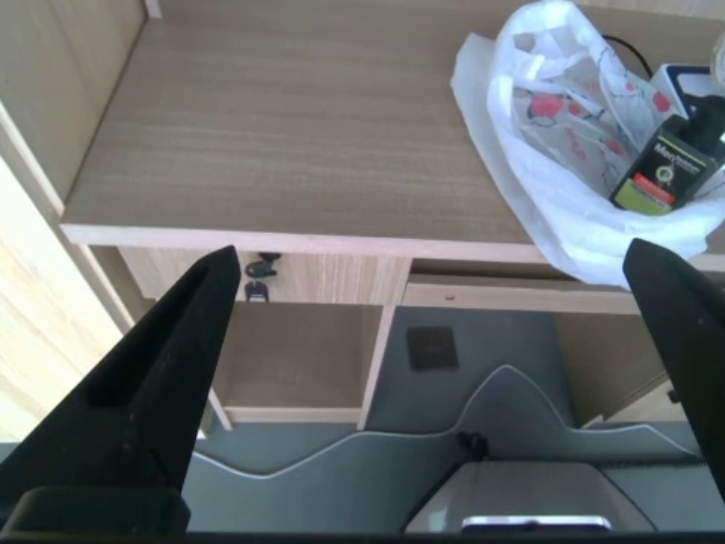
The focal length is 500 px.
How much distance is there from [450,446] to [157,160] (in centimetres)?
82.2

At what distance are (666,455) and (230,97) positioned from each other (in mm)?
1133

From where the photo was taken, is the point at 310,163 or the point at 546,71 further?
the point at 546,71

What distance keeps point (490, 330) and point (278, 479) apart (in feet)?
1.943

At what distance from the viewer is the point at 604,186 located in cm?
53.0

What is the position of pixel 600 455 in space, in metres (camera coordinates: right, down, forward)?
(0.518, 0.399, 1.050)

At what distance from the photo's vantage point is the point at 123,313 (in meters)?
0.591

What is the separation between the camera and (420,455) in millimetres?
1024

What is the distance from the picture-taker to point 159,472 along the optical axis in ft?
0.295

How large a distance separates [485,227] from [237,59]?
35.4cm

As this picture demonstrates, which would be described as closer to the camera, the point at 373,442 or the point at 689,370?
the point at 689,370

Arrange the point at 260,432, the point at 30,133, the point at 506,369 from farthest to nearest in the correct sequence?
the point at 506,369
the point at 260,432
the point at 30,133

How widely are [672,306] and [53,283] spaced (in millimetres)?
556

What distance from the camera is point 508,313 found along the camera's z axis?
1239 millimetres

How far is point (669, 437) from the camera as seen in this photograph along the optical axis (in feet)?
3.564

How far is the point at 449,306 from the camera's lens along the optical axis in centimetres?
59.2

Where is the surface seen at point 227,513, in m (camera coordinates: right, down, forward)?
(-0.253, 0.456, 0.942)

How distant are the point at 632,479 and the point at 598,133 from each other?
31.85 inches

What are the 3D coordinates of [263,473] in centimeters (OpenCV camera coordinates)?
(-19.3, 40.0, 98.7)

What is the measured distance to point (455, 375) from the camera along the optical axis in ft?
3.713

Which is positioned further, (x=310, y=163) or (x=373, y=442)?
(x=373, y=442)

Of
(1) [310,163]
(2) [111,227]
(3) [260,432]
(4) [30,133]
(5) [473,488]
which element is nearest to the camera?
(4) [30,133]

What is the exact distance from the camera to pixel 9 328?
0.593 metres
